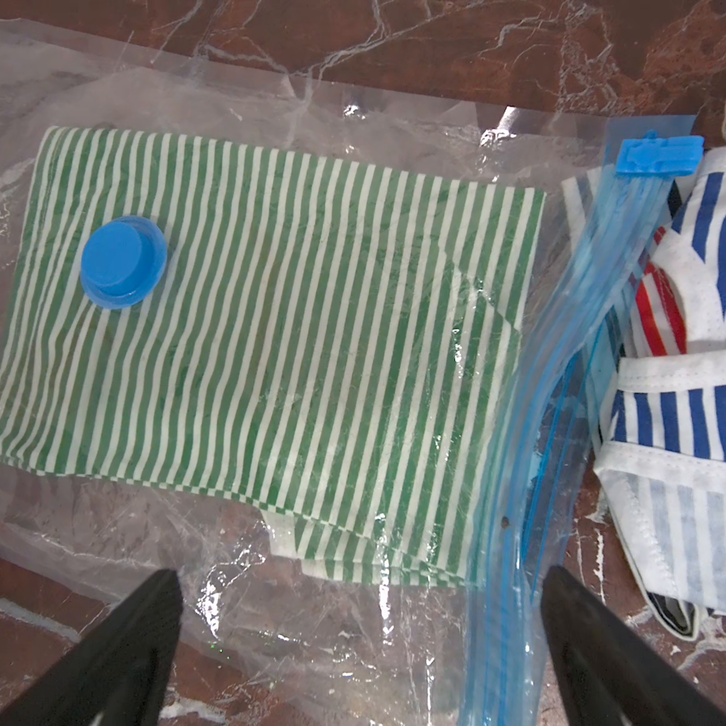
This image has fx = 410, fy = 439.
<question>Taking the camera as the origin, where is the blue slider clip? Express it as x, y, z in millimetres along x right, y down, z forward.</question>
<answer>(133, -84, 178)</answer>
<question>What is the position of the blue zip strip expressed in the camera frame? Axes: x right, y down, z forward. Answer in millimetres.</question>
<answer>(85, 33, 199)</answer>
